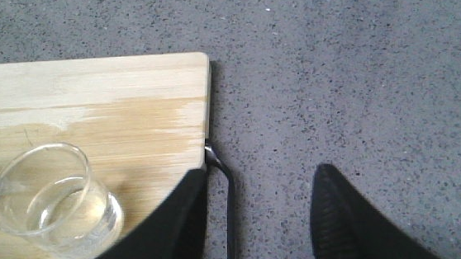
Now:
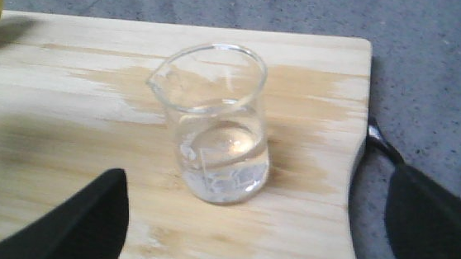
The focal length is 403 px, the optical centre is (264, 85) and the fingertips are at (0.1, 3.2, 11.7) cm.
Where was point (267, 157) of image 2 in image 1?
[120, 208]
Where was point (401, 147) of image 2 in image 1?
[236, 155]
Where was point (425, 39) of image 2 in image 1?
[259, 32]
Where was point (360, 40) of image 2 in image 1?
[199, 55]
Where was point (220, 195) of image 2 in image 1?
[90, 254]
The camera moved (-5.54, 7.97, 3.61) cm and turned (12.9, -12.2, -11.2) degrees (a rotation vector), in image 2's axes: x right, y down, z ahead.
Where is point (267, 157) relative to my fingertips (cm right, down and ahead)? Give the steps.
Same point in image 1: (120, 208)
Lens distortion: small
Without the rotation = (120, 208) rotated by (-12.9, 12.2, 11.2) degrees = (172, 281)
Parallax in y = 281 - 157 = 124 px
Pixels from centre = 281 - 85 = 196 px
Depth = (focal length * move down - pixels from centre * move ahead) / parallax = (403 * 7.97 - 196 * 3.61) / 124 = (3211.91 - 707.56) / 124 = 2504.35 / 124 = 20.2 cm
Right of the camera = (x - centre x) * depth / focal length = (267 - 264) * 20.2 / 403 = 0.2 cm
Down from the camera = (y - centre y) * depth / focal length = (157 - 85) * 20.2 / 403 = 3.6 cm
Offset = (right, down, depth) - fingertips = (0.2, 3.6, 20.2) - (0.1, 3.2, 11.7) = (0.1, 0.4, 8.5) cm
Would closing now pinch that exact spot? no
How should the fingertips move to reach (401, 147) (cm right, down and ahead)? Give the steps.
Same point in image 1: (236, 155)
Lens distortion: small
Without the rotation = (236, 155) rotated by (-12.9, 12.2, 11.2) degrees = (300, 256)
Parallax in y = 256 - 147 = 109 px
Pixels from centre = 256 - 85 = 171 px
Depth = (focal length * move down - pixels from centre * move ahead) / parallax = (403 * 7.97 - 171 * 3.61) / 109 = (3211.91 - 617.31) / 109 = 2594.6 / 109 = 23.8 cm
Right of the camera = (x - centre x) * depth / focal length = (401 - 264) * 23.8 / 403 = 8.1 cm
Down from the camera = (y - centre y) * depth / focal length = (147 - 85) * 23.8 / 403 = 3.7 cm
Offset = (right, down, depth) - fingertips = (8.1, 3.7, 23.8) - (0.1, 3.2, 11.7) = (8.0, 0.5, 12.1) cm
Would closing now pinch that exact spot? no
